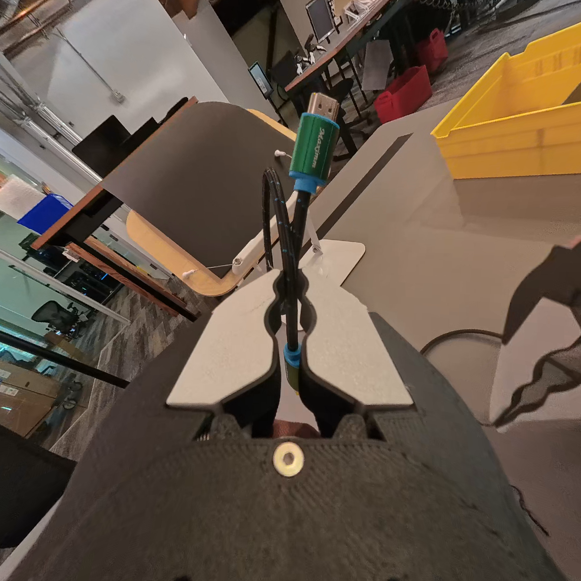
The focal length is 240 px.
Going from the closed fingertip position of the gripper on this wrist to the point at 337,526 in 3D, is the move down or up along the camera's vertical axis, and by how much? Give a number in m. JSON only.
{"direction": "down", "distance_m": 0.050}

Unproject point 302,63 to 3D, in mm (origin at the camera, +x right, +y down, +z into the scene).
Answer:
(105, -2051, 2198)

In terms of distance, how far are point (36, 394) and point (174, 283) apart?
193.0 centimetres

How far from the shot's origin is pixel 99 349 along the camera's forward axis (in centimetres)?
379.6

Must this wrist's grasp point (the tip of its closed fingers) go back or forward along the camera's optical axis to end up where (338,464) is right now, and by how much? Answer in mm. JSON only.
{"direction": "back", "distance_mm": 95}

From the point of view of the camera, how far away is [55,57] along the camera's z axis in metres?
3.05

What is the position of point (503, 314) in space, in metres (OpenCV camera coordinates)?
(0.248, 0.028, 0.283)

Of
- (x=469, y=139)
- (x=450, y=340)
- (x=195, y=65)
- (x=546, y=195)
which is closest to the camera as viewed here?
(x=450, y=340)

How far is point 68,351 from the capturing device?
343.4 centimetres

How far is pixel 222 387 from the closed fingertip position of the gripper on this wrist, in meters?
0.09

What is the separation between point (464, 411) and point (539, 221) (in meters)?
0.41

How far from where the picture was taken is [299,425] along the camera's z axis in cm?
22.4

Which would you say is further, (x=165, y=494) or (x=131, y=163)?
(x=131, y=163)

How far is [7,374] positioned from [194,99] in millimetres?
3507

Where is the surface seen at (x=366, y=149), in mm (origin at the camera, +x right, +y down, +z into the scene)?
(247, -458, 792)

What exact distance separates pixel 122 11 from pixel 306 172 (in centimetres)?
530.9

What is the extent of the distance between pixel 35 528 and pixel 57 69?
4805 millimetres

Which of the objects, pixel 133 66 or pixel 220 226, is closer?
pixel 220 226

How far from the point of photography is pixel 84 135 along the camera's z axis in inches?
132.10

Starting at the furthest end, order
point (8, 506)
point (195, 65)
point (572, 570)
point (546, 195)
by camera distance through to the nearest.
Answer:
point (195, 65) → point (8, 506) → point (546, 195) → point (572, 570)

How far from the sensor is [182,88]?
3.79m

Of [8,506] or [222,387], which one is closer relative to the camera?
[222,387]

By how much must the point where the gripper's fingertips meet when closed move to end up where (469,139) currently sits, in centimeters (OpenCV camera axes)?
(27.9, -22.6, 23.8)

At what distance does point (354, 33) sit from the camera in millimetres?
1819

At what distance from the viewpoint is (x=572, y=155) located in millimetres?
315

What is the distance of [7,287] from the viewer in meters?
3.85

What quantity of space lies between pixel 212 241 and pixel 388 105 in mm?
2779
